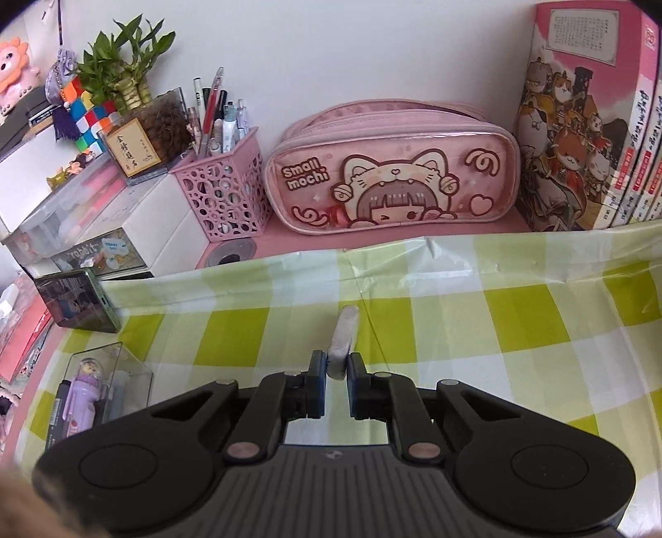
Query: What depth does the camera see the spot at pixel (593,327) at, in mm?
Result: It's 158 mm away.
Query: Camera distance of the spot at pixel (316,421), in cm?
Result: The camera is 16.8 cm from the spot at pixel (316,421).
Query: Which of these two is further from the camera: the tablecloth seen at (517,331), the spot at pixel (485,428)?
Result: The tablecloth seen at (517,331) lies farther out.
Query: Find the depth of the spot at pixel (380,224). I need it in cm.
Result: Roughly 26.2 cm.
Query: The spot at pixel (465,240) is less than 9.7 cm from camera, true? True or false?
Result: False.
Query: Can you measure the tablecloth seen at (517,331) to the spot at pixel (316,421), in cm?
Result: Straight line: 14.1 cm.
